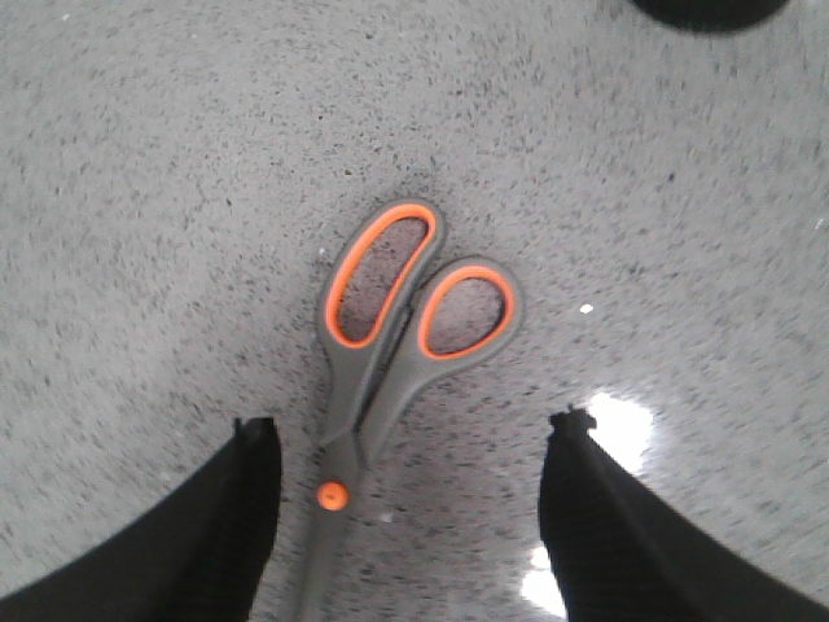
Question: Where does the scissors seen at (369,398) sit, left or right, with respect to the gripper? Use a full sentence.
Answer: The lateral correction needed for the scissors seen at (369,398) is to the left.

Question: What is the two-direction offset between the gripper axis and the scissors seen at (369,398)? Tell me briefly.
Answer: You'd move 0.6 in left and 2.4 in down.

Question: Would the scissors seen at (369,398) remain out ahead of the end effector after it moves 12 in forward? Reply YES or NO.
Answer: NO

